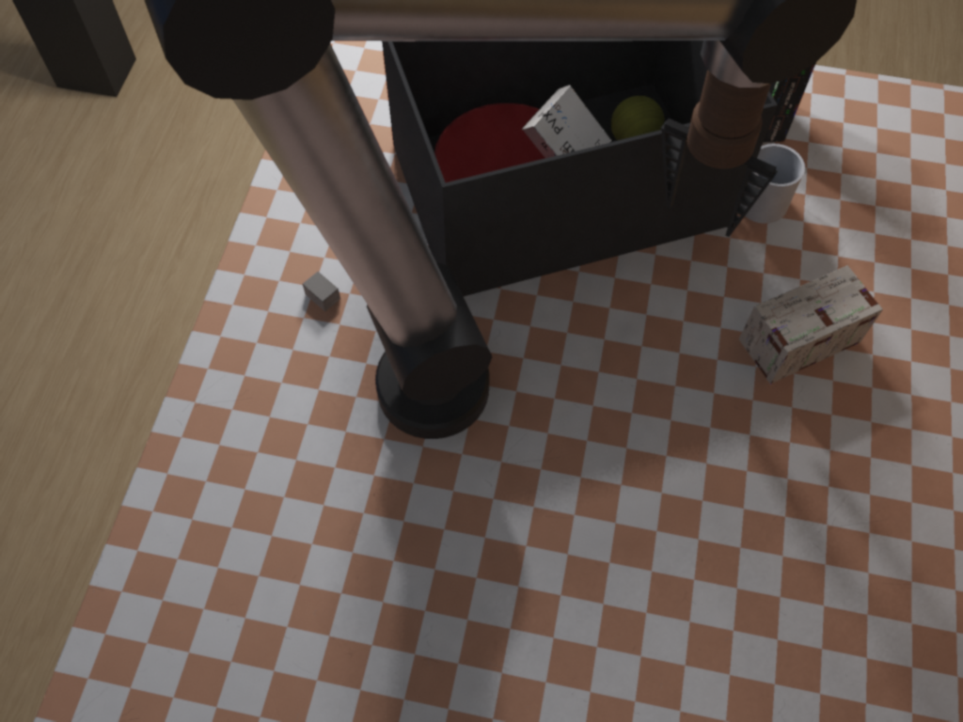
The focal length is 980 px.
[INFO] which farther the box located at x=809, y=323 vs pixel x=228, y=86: the box located at x=809, y=323
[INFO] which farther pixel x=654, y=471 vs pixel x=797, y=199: pixel x=797, y=199
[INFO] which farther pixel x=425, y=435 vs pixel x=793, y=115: pixel x=793, y=115
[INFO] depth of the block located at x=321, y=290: 47 inches
